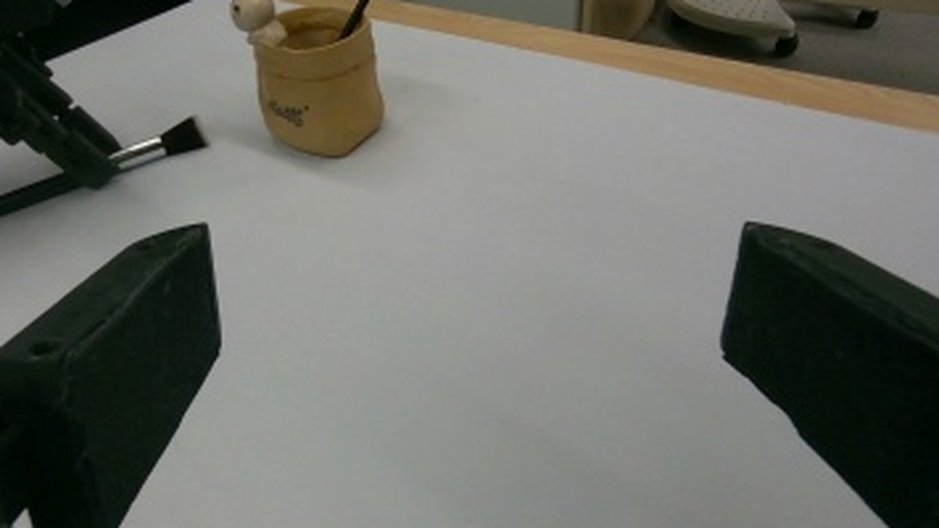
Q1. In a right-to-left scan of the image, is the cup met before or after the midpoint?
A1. After.

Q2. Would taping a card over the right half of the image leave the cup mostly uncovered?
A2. Yes.

